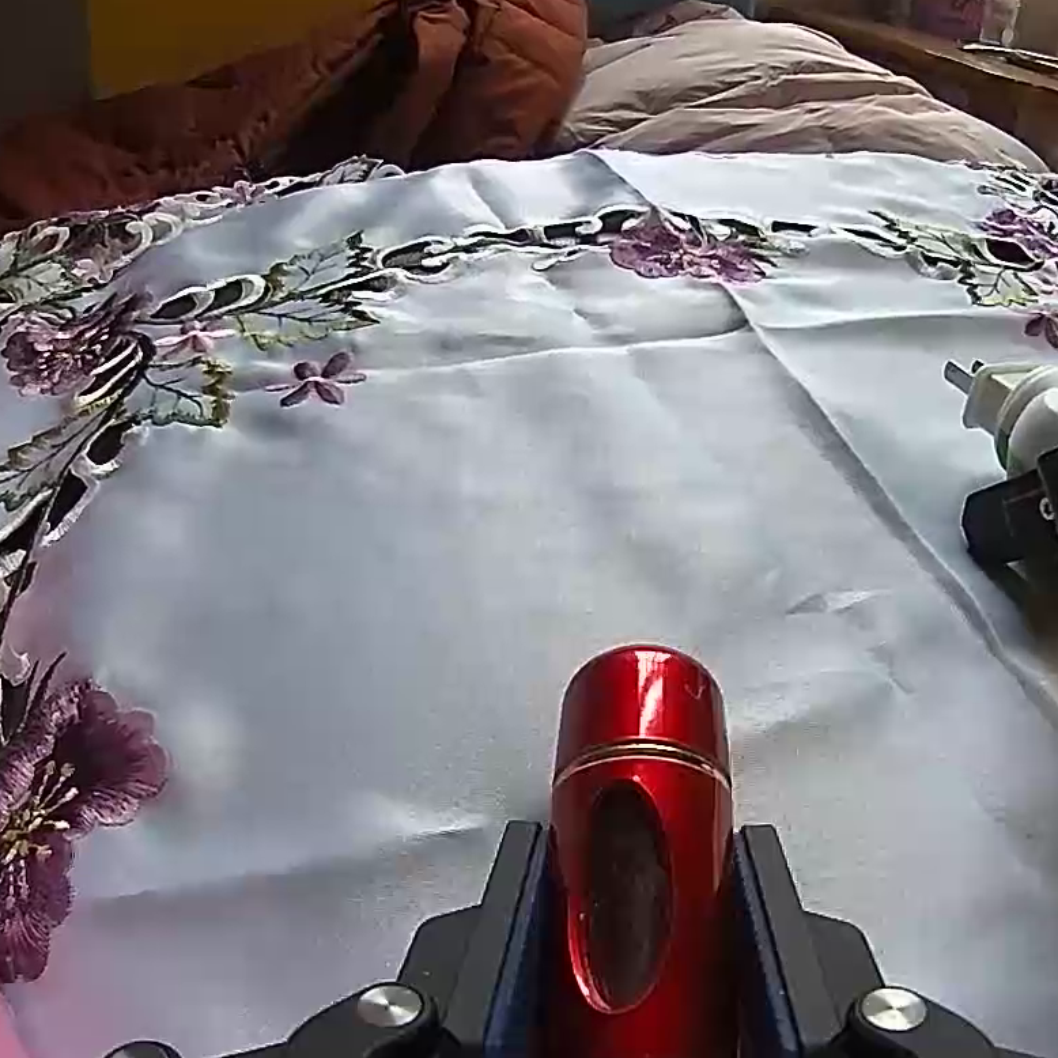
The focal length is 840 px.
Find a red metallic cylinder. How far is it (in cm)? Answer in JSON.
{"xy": [638, 1012], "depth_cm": 8.9}
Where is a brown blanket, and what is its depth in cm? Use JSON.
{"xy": [464, 67], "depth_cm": 50.4}
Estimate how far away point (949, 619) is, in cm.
17.1
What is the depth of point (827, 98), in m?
0.529
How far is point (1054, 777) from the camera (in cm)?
14.2
